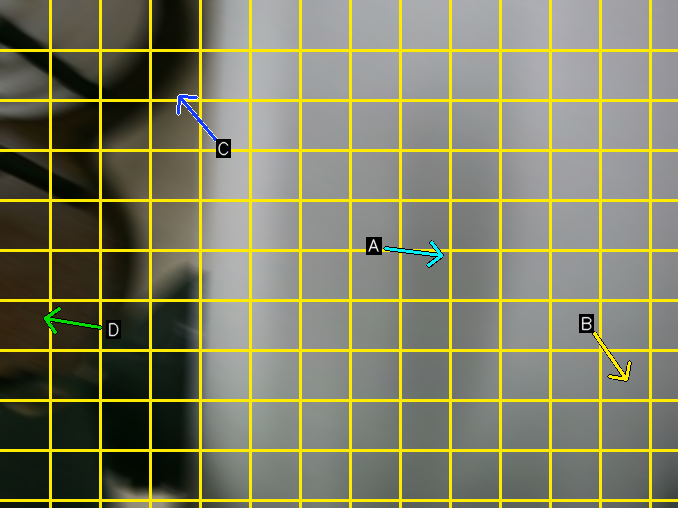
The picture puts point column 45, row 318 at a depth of 16.0 centimetres.
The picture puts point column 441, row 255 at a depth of 5.7 centimetres.
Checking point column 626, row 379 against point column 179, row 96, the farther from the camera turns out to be point column 179, row 96.
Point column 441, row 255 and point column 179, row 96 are 16.0 centimetres apart.
